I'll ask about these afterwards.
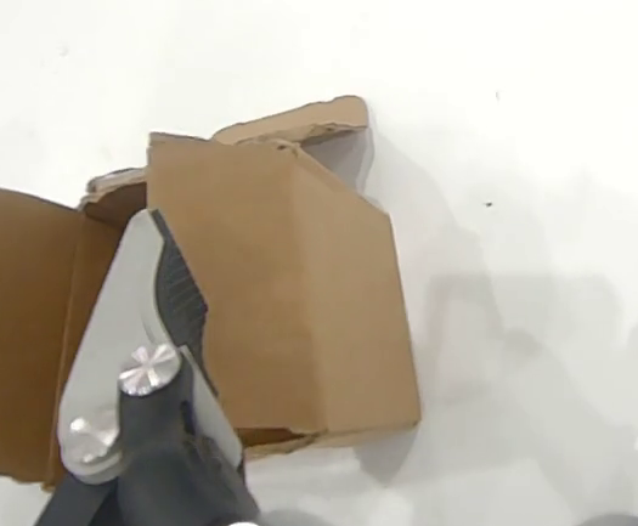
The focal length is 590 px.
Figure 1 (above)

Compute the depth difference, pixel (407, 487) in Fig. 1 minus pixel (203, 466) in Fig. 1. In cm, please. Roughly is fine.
13 cm
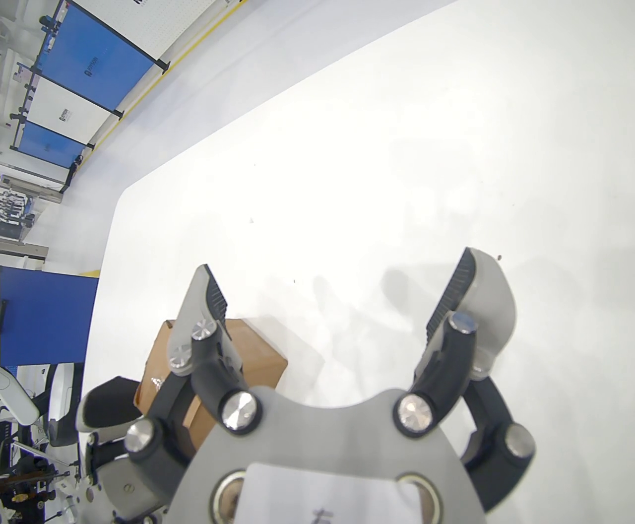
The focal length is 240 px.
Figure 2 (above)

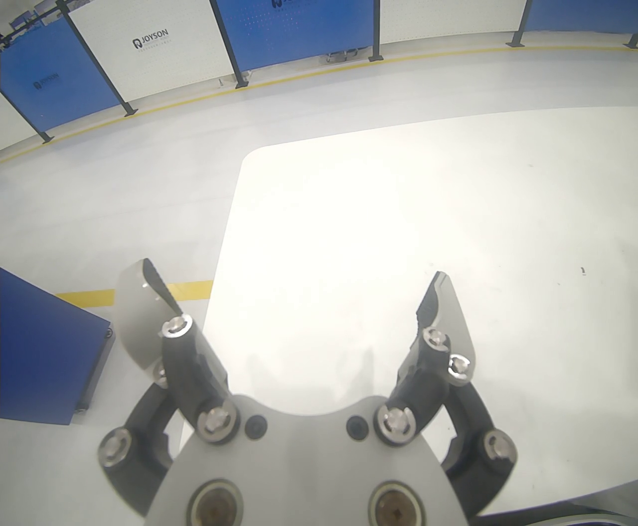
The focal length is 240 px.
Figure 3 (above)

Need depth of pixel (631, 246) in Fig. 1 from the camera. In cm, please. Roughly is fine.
19 cm
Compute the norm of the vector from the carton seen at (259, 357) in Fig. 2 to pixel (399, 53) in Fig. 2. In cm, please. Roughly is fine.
33 cm
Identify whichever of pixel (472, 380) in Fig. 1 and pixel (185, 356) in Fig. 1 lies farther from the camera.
pixel (472, 380) in Fig. 1
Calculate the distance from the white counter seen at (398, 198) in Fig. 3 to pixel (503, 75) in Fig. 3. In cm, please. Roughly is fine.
266 cm
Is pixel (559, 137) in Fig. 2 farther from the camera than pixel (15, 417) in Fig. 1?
no
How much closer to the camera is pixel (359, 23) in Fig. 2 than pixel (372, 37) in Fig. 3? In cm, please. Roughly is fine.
101 cm
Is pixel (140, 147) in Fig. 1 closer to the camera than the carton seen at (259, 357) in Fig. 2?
no
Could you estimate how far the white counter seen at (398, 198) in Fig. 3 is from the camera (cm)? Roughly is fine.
38 cm
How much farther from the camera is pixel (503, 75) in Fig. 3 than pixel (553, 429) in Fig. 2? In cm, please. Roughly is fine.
178 cm
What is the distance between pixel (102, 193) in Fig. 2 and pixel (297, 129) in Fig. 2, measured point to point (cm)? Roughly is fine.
421 cm
